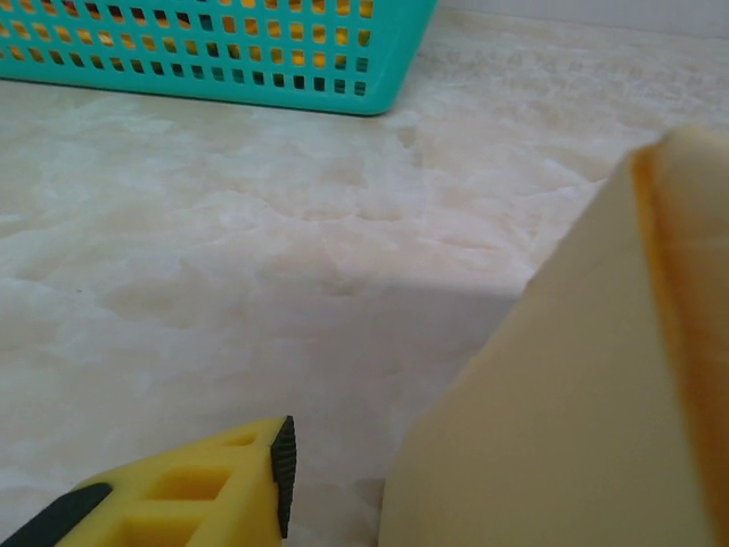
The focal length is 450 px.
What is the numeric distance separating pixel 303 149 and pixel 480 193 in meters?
0.089

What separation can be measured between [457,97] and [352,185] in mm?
120

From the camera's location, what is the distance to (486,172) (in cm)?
22.4

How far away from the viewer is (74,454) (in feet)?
0.382

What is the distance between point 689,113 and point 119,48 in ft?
1.132

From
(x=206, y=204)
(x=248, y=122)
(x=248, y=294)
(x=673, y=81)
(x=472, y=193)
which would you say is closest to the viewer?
(x=248, y=294)

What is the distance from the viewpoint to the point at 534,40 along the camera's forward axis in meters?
0.364

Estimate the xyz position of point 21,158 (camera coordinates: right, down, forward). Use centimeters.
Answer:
(-15.3, -5.4, 20.2)

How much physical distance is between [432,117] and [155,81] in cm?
15.3

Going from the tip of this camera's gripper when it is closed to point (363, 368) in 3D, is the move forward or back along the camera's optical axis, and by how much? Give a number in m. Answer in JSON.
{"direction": "forward", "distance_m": 0.048}

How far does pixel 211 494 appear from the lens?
2.85 inches

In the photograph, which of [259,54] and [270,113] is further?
[270,113]

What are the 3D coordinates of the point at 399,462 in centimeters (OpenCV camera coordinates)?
(1.1, 4.7, 11.4)

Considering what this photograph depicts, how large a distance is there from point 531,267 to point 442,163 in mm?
76

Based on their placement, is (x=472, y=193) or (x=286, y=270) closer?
(x=286, y=270)

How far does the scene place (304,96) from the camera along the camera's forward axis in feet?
0.784

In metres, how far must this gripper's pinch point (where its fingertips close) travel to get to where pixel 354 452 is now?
0.032

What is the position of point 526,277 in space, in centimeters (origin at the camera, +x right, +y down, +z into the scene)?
(6.6, 0.0, 17.5)

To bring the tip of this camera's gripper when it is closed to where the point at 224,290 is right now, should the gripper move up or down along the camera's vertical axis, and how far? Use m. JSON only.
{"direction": "up", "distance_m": 0.030}

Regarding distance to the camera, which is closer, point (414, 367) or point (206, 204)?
point (414, 367)

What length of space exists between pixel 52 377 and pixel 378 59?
0.189 metres

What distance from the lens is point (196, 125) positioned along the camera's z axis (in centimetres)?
23.3

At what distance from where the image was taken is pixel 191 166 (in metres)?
0.208

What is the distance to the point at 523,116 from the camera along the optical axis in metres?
0.269

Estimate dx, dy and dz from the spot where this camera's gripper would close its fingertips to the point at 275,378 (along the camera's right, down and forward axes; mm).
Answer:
(-26, -3, 43)

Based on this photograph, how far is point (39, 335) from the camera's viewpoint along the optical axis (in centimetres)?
14.0

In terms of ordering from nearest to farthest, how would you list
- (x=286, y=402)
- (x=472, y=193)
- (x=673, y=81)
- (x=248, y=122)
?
1. (x=286, y=402)
2. (x=472, y=193)
3. (x=248, y=122)
4. (x=673, y=81)
